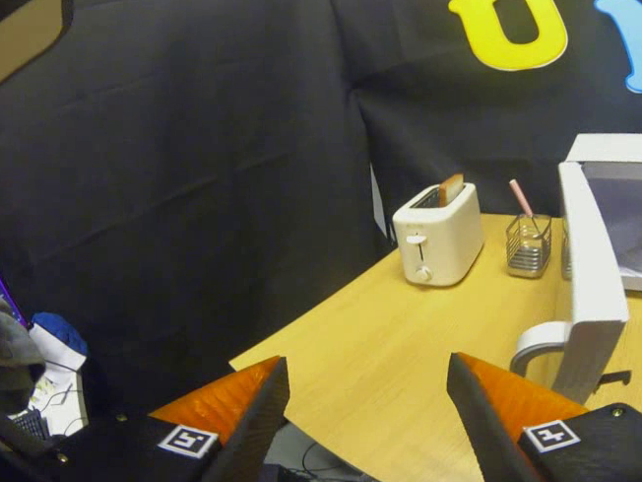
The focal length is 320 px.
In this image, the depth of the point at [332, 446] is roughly 340 millimeters.
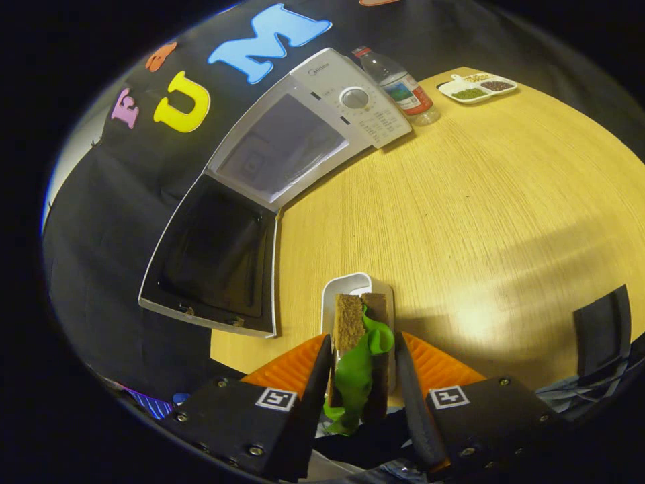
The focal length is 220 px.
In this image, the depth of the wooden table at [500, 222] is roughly 169 millimeters.
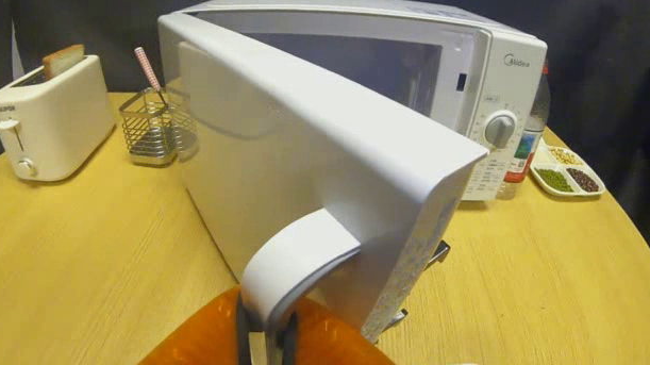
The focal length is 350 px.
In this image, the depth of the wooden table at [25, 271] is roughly 291 millimeters.
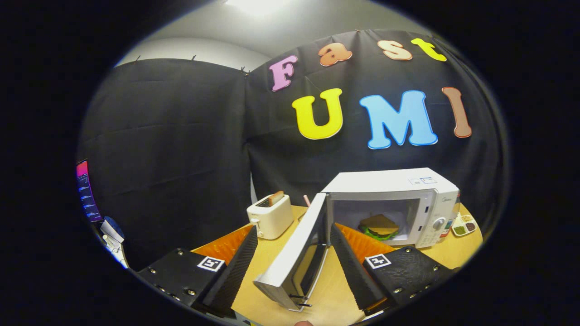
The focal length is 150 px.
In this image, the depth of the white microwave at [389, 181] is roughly 383 millimeters.
